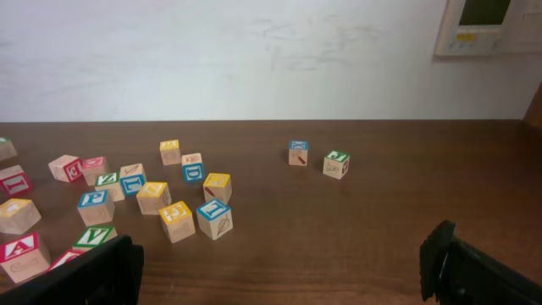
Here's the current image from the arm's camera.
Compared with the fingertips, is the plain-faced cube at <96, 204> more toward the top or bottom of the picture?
Top.
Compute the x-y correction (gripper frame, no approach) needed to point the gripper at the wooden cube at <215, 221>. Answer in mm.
Left 62mm, down 132mm.
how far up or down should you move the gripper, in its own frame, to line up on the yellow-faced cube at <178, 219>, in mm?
Down 129mm.
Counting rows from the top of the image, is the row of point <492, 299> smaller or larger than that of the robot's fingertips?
Larger.
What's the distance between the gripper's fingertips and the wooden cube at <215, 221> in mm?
About 231mm.
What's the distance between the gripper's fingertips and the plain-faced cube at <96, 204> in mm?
About 322mm.
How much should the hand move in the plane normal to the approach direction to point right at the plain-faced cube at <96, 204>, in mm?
Left 213mm, down 128mm.
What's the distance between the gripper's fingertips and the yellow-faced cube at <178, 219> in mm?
About 243mm.
